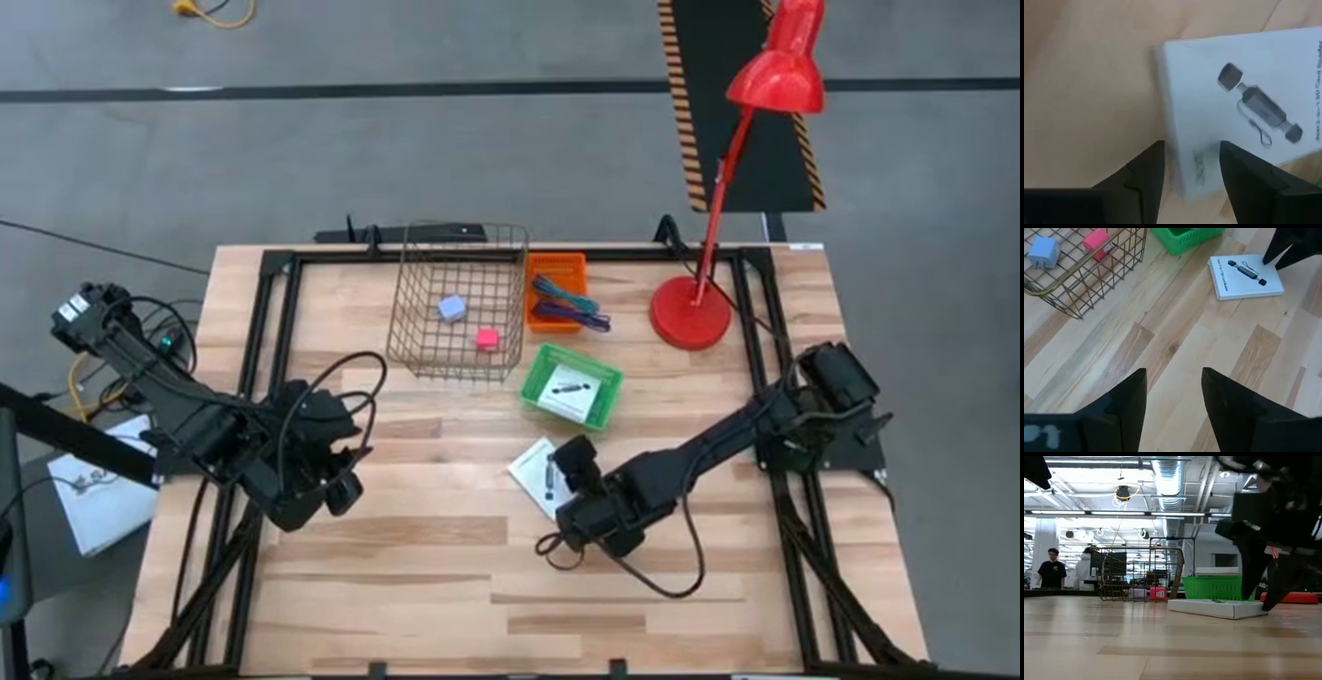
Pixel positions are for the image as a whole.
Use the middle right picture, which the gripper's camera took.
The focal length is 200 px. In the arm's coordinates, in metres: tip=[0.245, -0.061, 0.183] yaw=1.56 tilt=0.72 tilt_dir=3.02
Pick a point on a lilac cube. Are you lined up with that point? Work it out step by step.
Lilac cube: pixel (1042, 252)
Spot straight below the gripper: (1153, 403)
Error right in the image ≈ -0.192 m
Error up in the image ≈ 0.240 m
Image right, in the arm's axes = (cos(yaw), sin(yaw)) = (cos(1.56), sin(1.56)) = (0.011, 1.000)
Image up, in the arm's axes = (-sin(yaw), cos(yaw)) = (-1.000, 0.011)
Move = error right · image right + error up · image up = -0.192 · (0.011, 1.000) + 0.240 · (-1.000, 0.011) = (-0.242, -0.189) m
New position = tip + move = (0.245, -0.061) + (-0.242, -0.189) = (0.003, -0.250) m
Length of the move = √((-0.242)² + (-0.189)²) = 0.307 m
Lined up (within 0.02 m)? 0.307 ≥ 0.02, so no
